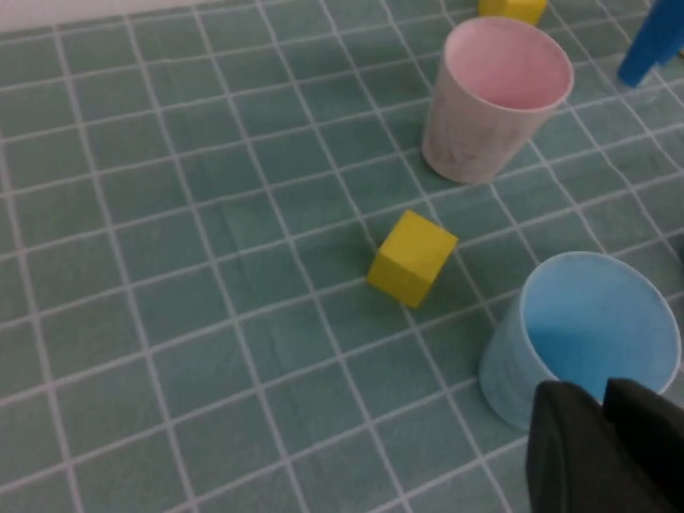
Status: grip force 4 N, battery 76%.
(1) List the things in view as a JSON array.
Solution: ["pink cup", "light blue cup", "yellow block", "yellow object at top edge", "blue object at top right", "dark gripper tips", "green surface with white grid lines"]
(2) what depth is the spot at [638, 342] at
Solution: 31.6 cm
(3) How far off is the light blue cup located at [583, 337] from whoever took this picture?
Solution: 34.6 cm
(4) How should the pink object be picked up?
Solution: Grip its rim or sides gently
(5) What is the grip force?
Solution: 4 N
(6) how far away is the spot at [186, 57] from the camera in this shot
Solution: 45.7 cm
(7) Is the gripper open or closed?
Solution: Unclear, only partly in view
